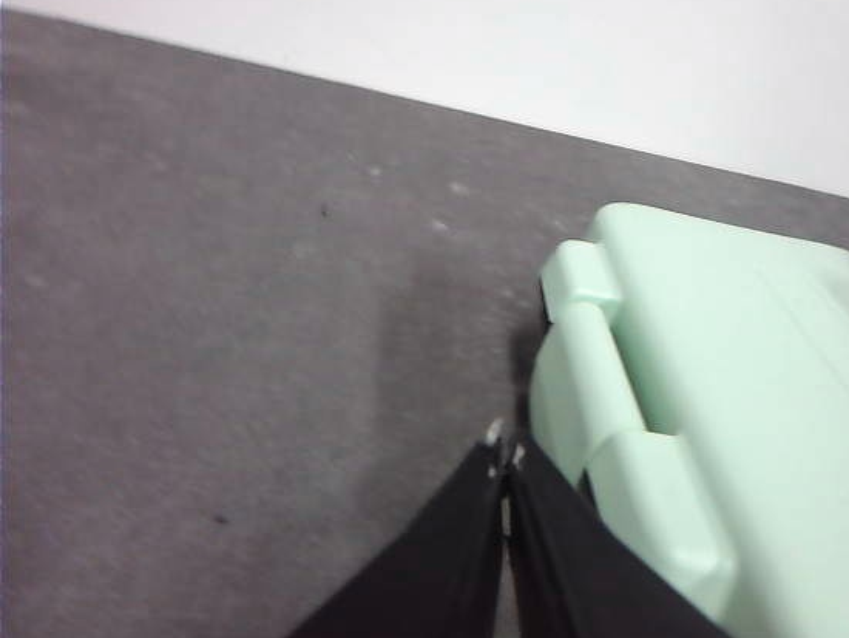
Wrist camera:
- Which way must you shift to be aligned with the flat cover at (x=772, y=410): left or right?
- Right.
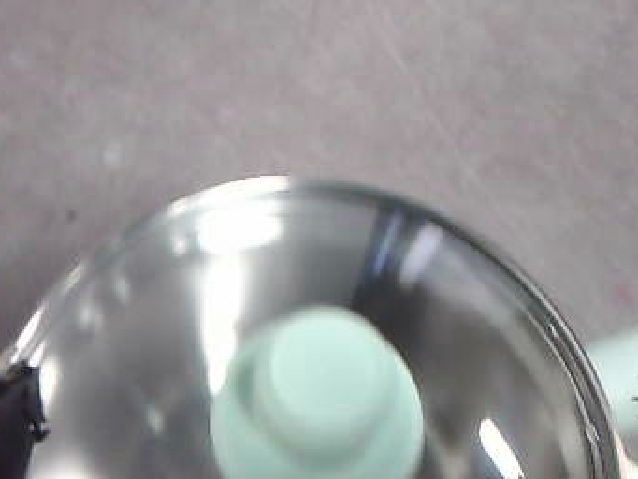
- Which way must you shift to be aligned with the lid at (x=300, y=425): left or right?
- Left.
